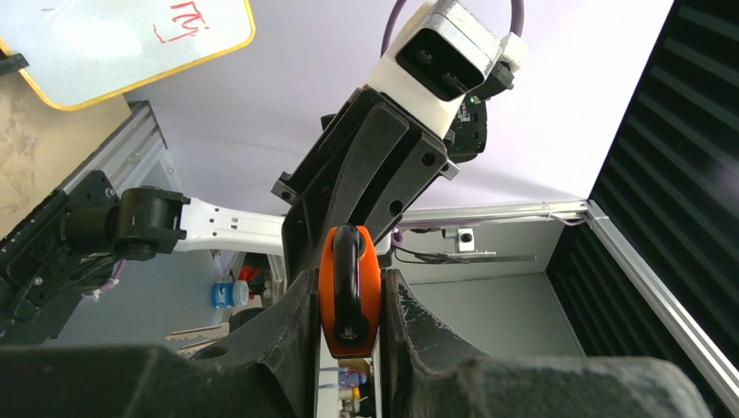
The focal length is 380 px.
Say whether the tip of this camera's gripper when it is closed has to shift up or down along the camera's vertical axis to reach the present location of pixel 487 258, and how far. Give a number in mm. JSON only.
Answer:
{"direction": "down", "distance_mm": 72}

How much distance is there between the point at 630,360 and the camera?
3.3 centimetres

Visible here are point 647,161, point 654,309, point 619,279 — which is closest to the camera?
point 654,309

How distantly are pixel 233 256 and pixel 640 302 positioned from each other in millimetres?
2715

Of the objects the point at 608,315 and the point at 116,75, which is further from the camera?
the point at 608,315

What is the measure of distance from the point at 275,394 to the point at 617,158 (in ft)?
10.655

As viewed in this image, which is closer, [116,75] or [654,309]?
[116,75]

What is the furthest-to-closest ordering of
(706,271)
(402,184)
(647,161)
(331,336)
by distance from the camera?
(647,161) → (706,271) → (402,184) → (331,336)

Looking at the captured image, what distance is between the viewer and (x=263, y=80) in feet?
2.185

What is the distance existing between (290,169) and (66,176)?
0.379 m

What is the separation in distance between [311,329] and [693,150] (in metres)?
2.735

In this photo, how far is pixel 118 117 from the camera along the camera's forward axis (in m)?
0.608

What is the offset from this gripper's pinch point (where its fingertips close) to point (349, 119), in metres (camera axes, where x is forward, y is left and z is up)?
(0.063, 0.006, 0.077)

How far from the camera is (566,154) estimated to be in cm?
80.2

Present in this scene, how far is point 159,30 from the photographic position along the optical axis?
46.6 cm

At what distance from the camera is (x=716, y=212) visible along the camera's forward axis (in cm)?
201.2

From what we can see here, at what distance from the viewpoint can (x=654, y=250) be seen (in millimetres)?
2474

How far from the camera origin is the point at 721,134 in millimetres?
1935

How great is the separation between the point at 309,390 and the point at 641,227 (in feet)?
9.970

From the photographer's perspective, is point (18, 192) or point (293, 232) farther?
point (18, 192)

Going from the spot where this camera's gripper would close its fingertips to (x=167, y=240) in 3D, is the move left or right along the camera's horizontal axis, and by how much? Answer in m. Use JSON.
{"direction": "left", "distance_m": 0.244}

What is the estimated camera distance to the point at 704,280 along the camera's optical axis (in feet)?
6.986

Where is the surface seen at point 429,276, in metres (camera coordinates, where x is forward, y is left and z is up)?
(3.604, -0.519, -0.613)

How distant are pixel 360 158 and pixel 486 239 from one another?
3322 millimetres

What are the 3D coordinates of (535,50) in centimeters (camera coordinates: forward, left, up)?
(65.6, -28.3, 28.7)

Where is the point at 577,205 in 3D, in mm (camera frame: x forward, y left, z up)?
(885, -480, 18)

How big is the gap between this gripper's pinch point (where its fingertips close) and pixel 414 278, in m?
3.524
